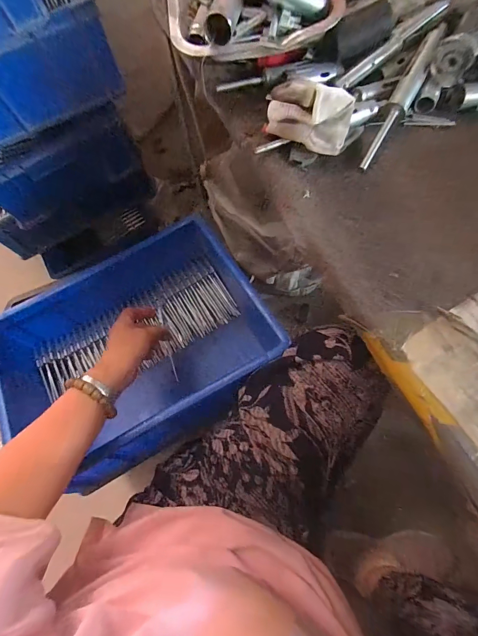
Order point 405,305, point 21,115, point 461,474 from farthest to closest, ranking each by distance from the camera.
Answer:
1. point 21,115
2. point 405,305
3. point 461,474

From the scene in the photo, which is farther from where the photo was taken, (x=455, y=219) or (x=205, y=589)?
(x=455, y=219)

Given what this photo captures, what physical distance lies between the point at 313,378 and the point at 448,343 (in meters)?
0.143

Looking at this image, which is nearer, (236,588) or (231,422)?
(236,588)

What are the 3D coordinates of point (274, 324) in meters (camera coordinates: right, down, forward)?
(0.051, 0.010, 0.478)

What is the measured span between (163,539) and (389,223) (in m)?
0.408

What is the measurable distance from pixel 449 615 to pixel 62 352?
0.734 meters

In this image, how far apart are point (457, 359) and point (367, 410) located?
0.130m

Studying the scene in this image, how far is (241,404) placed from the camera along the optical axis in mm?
423

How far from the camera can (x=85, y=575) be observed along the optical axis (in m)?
0.334

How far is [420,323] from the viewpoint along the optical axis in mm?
294

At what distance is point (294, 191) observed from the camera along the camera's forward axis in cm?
34.4

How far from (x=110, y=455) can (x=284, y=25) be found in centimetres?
55.3

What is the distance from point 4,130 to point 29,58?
12.7cm

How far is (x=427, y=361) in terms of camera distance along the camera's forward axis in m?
0.279

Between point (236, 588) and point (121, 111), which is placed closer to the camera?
point (236, 588)

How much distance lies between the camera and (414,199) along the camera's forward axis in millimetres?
340

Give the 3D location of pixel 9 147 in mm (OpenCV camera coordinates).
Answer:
(-413, -307, 594)

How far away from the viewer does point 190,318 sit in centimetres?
62.8

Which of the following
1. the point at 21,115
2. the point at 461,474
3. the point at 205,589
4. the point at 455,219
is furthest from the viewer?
the point at 21,115

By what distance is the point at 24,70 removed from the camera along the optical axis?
52.3 centimetres

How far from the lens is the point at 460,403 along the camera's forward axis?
269mm

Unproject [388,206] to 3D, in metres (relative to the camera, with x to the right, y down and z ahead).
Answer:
(0.152, -0.113, 0.336)
